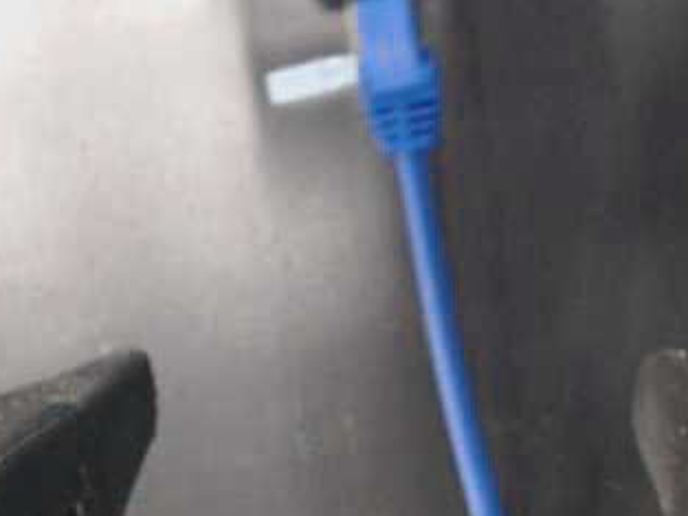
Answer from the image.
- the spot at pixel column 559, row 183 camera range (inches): 10
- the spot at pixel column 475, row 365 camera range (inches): 9
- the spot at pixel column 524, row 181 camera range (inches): 10
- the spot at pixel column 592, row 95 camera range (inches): 10
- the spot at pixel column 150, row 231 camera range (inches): 10
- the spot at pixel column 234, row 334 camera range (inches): 10
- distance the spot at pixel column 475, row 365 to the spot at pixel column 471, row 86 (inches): 2
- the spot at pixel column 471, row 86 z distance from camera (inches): 10
